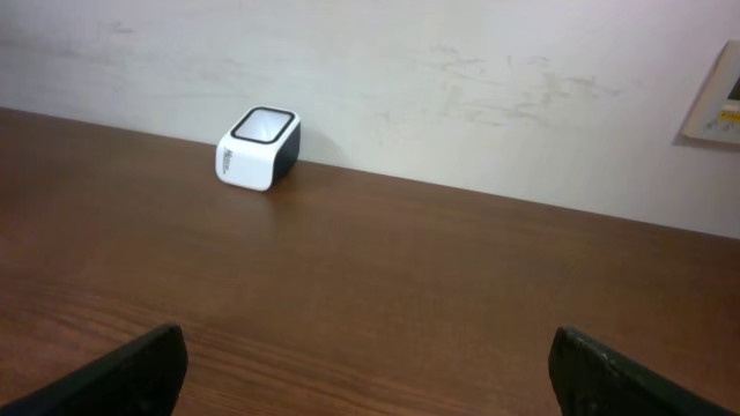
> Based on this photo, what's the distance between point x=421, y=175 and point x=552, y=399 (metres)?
Taking depth into account, point x=421, y=175 and point x=552, y=399 are 0.401 metres apart.
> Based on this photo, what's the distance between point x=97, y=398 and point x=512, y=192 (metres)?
Taking depth into account, point x=97, y=398 and point x=512, y=192 are 0.621 metres apart.
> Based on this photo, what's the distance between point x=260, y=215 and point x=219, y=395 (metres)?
Taking depth into account, point x=260, y=215 and point x=219, y=395 are 0.255 metres apart.
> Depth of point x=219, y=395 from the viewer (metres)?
The range from the camera to point x=219, y=395 is 0.261 metres.
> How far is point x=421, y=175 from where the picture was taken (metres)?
Relative to the camera, point x=421, y=175 sits at a depth of 0.631 metres.
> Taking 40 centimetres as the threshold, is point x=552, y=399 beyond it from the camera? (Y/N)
N.
